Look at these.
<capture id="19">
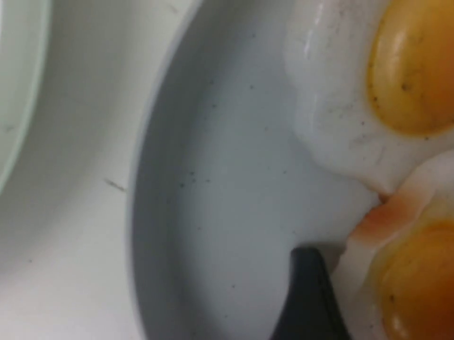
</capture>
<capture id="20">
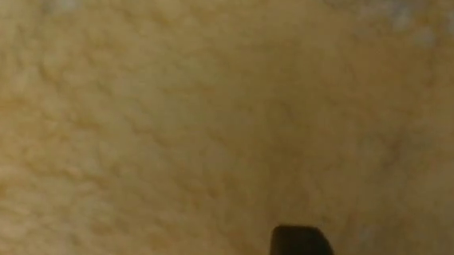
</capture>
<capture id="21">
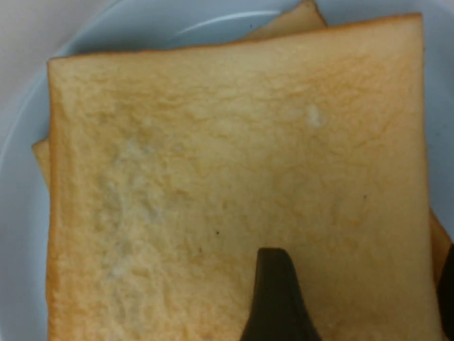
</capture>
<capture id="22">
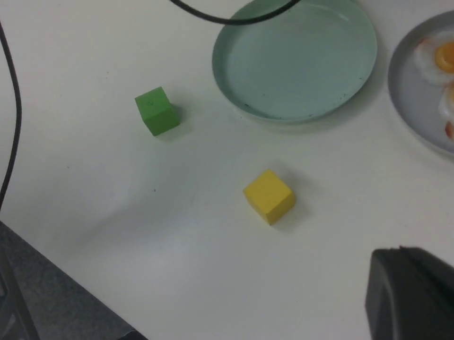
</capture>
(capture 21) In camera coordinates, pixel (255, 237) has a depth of 12.3cm.
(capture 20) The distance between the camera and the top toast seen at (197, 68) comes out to 14.0cm.
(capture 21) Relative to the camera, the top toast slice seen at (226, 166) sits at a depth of 12.8cm.
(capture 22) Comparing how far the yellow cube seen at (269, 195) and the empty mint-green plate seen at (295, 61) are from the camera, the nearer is the yellow cube.
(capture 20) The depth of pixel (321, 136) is 13.7cm.
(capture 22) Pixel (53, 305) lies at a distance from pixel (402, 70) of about 115.1cm.
